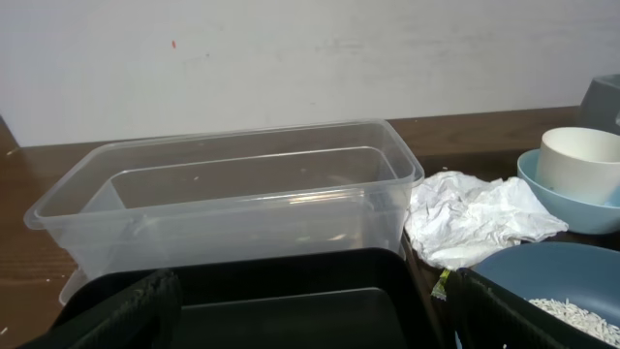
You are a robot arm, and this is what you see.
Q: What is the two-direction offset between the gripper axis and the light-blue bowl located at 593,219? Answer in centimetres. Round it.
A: 27 cm to the right; 10 cm down
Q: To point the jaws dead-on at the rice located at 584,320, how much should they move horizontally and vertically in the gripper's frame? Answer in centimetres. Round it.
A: 21 cm to the right; 13 cm down
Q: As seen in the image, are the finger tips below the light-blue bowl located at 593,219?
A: yes
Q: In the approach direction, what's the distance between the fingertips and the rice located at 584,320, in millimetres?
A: 95 mm
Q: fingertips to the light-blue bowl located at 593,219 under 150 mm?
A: no
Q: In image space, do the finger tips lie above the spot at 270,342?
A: yes
